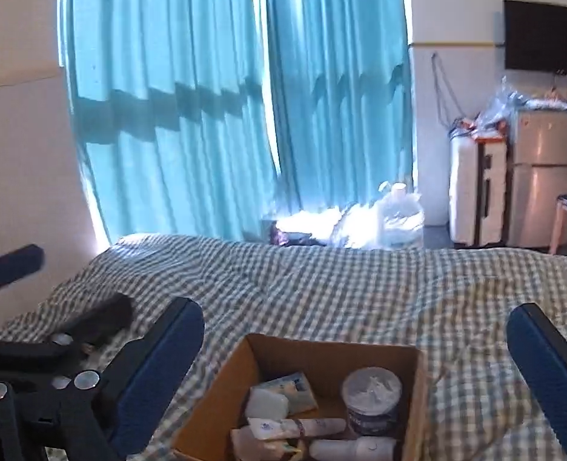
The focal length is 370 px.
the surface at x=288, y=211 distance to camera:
2.66 meters
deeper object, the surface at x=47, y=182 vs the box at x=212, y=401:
the surface at x=47, y=182
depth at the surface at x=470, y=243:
1.89 meters
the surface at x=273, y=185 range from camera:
2.51 meters
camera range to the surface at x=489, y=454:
0.30 meters
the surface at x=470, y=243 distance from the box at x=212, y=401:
1.88 meters
